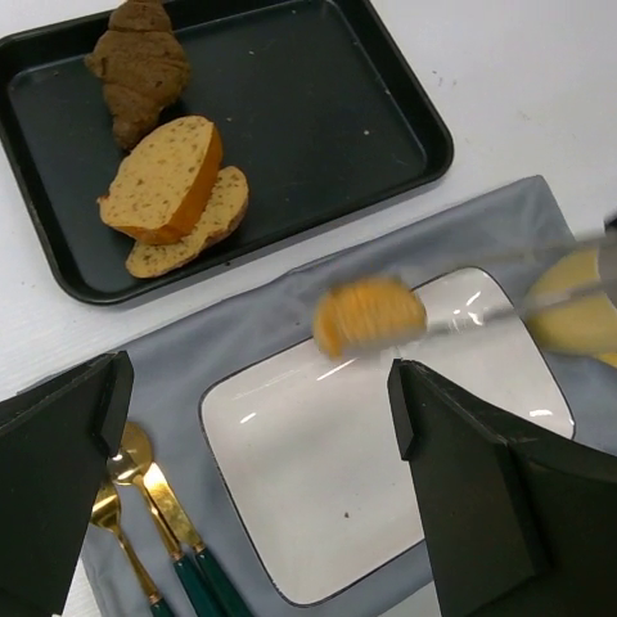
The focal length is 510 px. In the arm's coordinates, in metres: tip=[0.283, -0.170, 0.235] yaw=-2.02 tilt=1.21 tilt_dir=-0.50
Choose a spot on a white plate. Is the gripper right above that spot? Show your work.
White plate: at (298, 424)
Going straight down, the gripper lands at: (222, 432)
Error right in the picture: about 0.054 m
Error up in the picture: about 0.008 m
Picture right, in the arm's axes = (cos(yaw), sin(yaw)) = (cos(-2.02), sin(-2.02)) = (-0.434, -0.901)
Picture up, in the arm's axes = (-sin(yaw), cos(yaw)) = (0.901, -0.434)
Move = error right * picture right + error up * picture up = 0.054 * (-0.434, -0.901) + 0.008 * (0.901, -0.434) = (-0.016, -0.052) m
Goal = tip + move = (0.283, -0.170) + (-0.016, -0.052) = (0.267, -0.222) m
Length of the move = sqrt((-0.016)^2 + (-0.052)^2) = 0.054 m
Lined up (within 0.02 m)? 0.054 >= 0.02, so no
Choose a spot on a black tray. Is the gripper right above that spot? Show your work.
Black tray: at (327, 121)
Going straight down, the gripper lands at: (222, 432)
Error right in the picture: about 0.080 m
Error up in the picture: about 0.271 m
Picture right, in the arm's axes = (cos(yaw), sin(yaw)) = (cos(-2.02), sin(-2.02)) = (-0.434, -0.901)
Picture up, in the arm's axes = (-sin(yaw), cos(yaw)) = (0.901, -0.434)
Move = error right * picture right + error up * picture up = 0.080 * (-0.434, -0.901) + 0.271 * (0.901, -0.434) = (0.209, -0.190) m
Goal = tip + move = (0.283, -0.170) + (0.209, -0.190) = (0.492, -0.360) m
Length of the move = sqrt(0.209^2 + (-0.190)^2) = 0.282 m
Lined up (within 0.02 m)? 0.282 >= 0.02, so no
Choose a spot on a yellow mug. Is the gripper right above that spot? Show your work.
Yellow mug: at (602, 327)
Going straight down, the gripper lands at: (222, 432)
Error right in the picture: about 0.245 m
Error up in the picture: about 0.069 m
Picture right, in the arm's axes = (cos(yaw), sin(yaw)) = (cos(-2.02), sin(-2.02)) = (-0.434, -0.901)
Picture up, in the arm's axes = (-sin(yaw), cos(yaw)) = (0.901, -0.434)
Move = error right * picture right + error up * picture up = 0.245 * (-0.434, -0.901) + 0.069 * (0.901, -0.434) = (-0.044, -0.251) m
Goal = tip + move = (0.283, -0.170) + (-0.044, -0.251) = (0.239, -0.421) m
Length of the move = sqrt((-0.044)^2 + (-0.251)^2) = 0.255 m
Lined up (within 0.02 m)? 0.255 >= 0.02, so no
